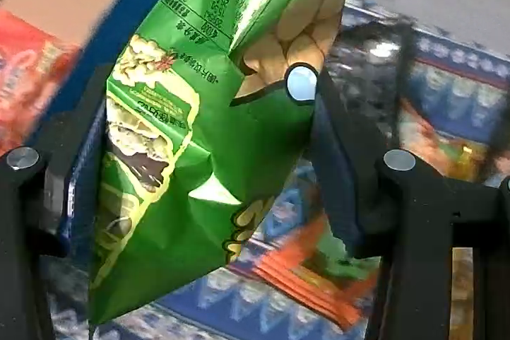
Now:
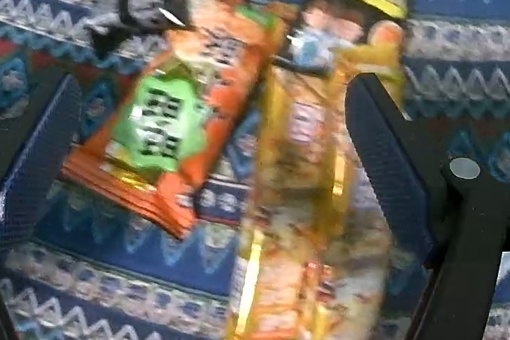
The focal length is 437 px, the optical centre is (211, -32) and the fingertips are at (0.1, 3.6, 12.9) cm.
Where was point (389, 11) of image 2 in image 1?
out of view
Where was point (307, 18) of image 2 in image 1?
[499, 165]
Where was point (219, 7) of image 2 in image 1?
[427, 142]
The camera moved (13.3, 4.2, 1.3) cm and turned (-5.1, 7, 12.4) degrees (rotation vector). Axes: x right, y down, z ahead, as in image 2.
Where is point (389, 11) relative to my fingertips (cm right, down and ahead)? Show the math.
In image 1: out of view, so can't triangulate
Depth by eye: about 25.3 cm
Right of the camera: about 11.0 cm
Down from the camera: about 2.7 cm
Offset = (right, down, depth) - fingertips = (11.0, 2.7, 25.3) - (0.1, 3.6, 12.9) = (10.9, -0.9, 12.4) cm
Between the fingers? no
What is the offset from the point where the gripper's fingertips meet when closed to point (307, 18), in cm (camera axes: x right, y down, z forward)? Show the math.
In image 1: (499, 165)
Lens distortion: too large to triangulate
Depth by eye: about 24.7 cm
Right of the camera: about 5.6 cm
Down from the camera: about 2.9 cm
Offset = (right, down, depth) - fingertips = (5.6, 2.9, 24.7) - (0.1, 3.6, 12.9) = (5.5, -0.7, 11.8) cm
Between the fingers? no
